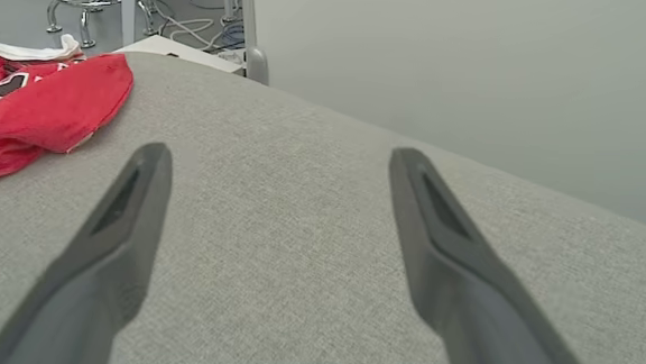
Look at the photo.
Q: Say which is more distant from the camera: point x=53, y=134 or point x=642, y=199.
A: point x=642, y=199
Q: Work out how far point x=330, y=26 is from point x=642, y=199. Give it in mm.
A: 420 mm
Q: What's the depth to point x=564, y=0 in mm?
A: 549 mm
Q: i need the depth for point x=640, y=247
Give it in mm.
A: 383 mm
